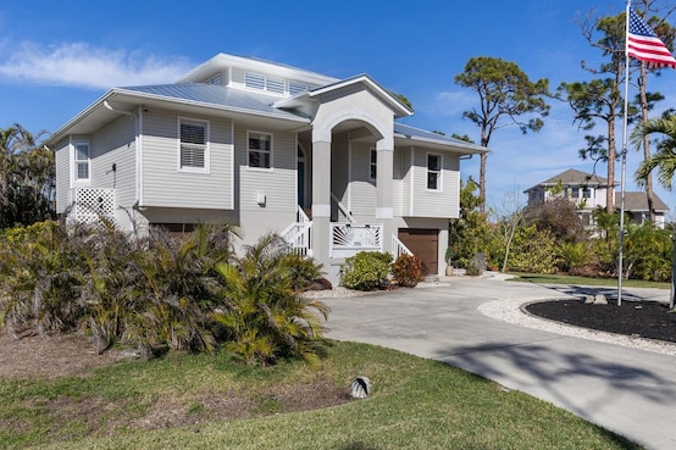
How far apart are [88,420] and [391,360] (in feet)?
11.9

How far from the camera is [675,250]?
10.1m

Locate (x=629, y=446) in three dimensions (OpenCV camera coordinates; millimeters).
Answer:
(2348, 1791, 3909)

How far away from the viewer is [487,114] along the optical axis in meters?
34.0

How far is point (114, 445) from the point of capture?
3.87 metres

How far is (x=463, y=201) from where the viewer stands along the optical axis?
74.4ft

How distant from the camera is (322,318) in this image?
10.0 metres

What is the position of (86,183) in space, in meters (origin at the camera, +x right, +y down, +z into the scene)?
(-8.84, -1.45, 17.83)

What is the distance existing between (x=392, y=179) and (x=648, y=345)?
10889mm

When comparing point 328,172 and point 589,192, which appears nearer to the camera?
point 328,172

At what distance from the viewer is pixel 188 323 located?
6.77 m

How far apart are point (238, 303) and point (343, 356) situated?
1669 millimetres

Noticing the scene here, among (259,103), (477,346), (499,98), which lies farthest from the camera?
(499,98)

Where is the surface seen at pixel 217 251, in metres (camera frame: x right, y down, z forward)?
(-1.79, 0.40, 7.48)

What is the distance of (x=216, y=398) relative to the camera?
207 inches

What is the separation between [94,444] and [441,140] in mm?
17169

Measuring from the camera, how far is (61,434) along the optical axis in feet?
14.0

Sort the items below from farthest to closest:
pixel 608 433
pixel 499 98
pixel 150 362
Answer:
pixel 499 98
pixel 150 362
pixel 608 433

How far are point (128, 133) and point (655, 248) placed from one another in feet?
62.9

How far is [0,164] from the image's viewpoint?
2160 centimetres

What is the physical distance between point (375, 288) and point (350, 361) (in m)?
8.55

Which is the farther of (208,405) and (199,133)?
(199,133)

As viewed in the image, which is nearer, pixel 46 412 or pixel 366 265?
pixel 46 412
